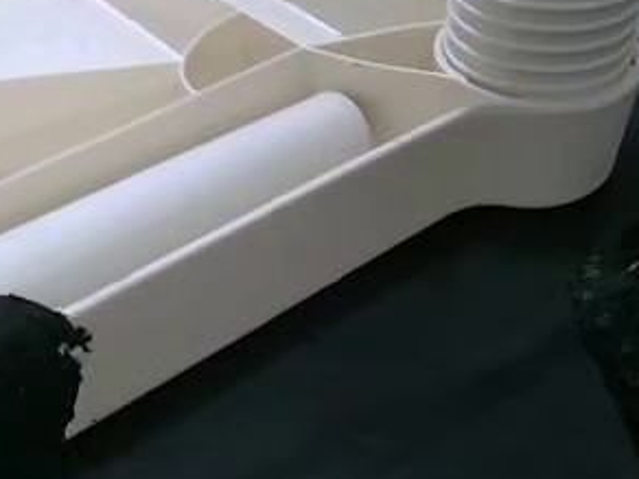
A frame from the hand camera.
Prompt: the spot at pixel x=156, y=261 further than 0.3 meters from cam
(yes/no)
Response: No

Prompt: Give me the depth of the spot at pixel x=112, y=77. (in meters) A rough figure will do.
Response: Approx. 0.24 meters

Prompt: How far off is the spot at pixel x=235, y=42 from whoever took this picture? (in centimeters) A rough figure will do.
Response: Approx. 26 centimeters

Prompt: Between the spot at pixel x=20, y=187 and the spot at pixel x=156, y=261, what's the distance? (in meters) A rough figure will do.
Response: Approx. 0.05 meters

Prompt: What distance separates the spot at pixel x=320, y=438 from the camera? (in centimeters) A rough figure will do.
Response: Approx. 18 centimeters

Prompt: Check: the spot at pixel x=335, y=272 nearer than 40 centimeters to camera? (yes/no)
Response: Yes

